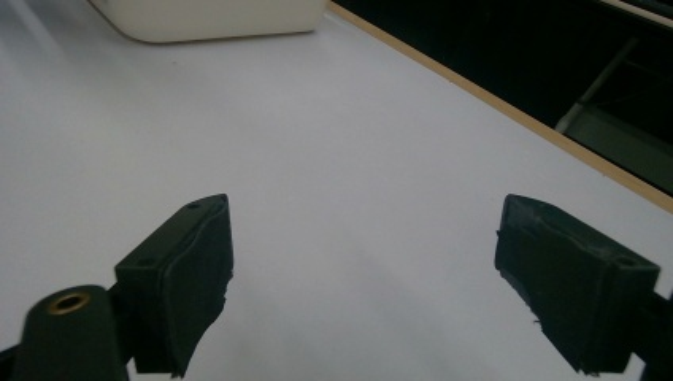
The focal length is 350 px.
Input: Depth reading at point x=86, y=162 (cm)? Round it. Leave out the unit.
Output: 20
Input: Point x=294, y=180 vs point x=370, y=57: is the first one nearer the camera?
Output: yes
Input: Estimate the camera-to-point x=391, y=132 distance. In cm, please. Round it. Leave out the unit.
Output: 31
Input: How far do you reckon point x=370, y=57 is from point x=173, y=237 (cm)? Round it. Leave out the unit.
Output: 41
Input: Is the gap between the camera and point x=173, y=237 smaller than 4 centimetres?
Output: no
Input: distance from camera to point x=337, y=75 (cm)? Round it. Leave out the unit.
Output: 37
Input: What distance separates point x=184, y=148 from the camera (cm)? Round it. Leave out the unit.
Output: 23
